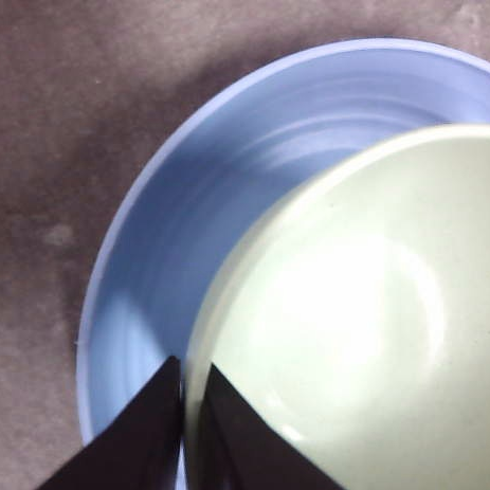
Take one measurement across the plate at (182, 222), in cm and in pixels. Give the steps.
Physical size: about 15.2 cm
Opposite edges: (80, 321), (452, 49)
Size in the image = sqrt((452 - 80)^2 + (321 - 49)^2) = 461 px
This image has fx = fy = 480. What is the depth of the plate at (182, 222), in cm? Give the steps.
Depth = focal length * physical size / size in the image = 480 * 15.2 / 461 = 15.8 cm
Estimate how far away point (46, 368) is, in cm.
16.3
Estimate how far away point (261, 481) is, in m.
0.071
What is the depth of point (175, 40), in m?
0.166
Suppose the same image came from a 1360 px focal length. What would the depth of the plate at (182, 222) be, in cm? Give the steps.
Depth = focal length * physical size / size in the image = 1360 * 15.2 / 461 = 44.8 cm
